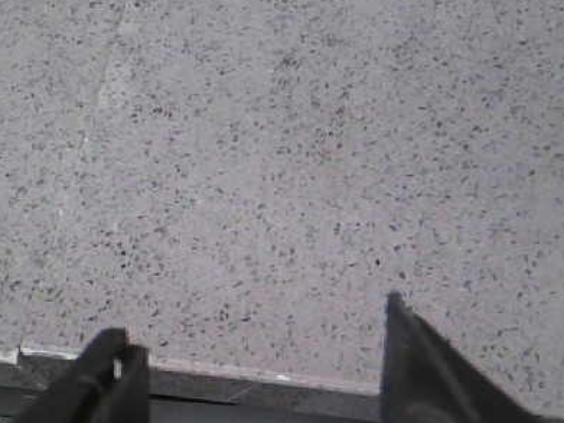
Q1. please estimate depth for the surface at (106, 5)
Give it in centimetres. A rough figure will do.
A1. 34

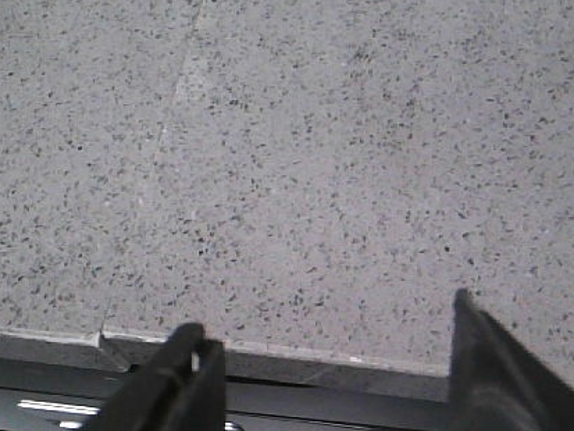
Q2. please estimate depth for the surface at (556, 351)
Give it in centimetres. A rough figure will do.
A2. 25

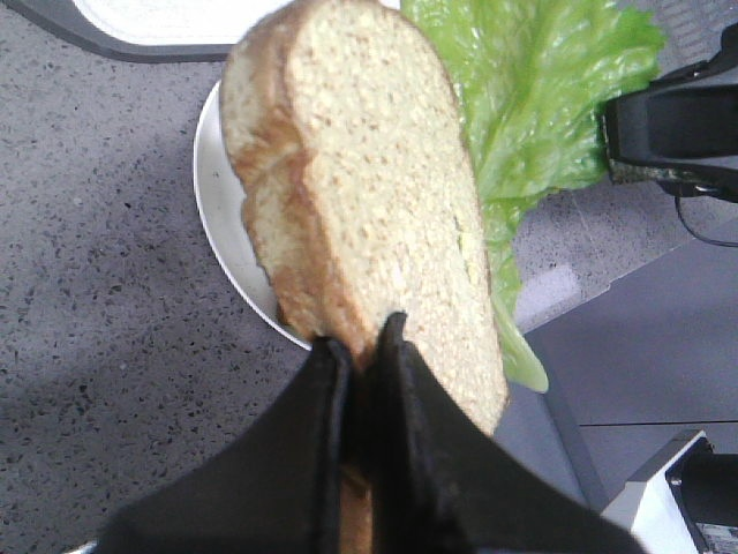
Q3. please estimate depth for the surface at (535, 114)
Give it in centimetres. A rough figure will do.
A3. 20

